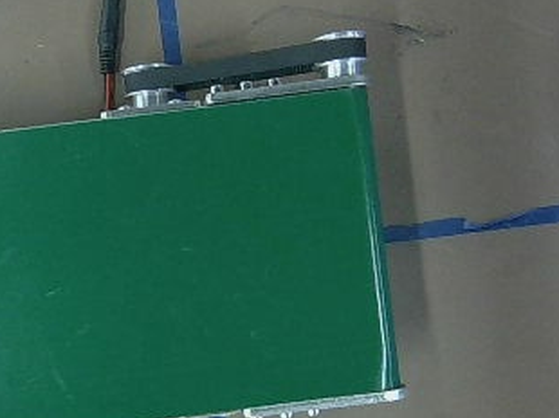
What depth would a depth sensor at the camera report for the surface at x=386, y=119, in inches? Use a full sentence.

The camera sees the surface at x=386, y=119 at a depth of 19.2 in.

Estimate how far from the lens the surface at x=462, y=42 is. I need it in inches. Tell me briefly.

The scene depth at the surface at x=462, y=42 is 19.5 in.

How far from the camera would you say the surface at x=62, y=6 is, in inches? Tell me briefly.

The surface at x=62, y=6 sits 18.2 in from the camera.

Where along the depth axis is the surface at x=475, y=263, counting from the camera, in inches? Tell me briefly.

The depth of the surface at x=475, y=263 is 19.5 in.

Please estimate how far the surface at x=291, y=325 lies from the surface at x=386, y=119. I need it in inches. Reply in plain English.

Straight-line distance, the surface at x=291, y=325 to the surface at x=386, y=119: 5.6 in.

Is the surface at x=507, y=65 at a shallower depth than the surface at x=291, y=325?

no

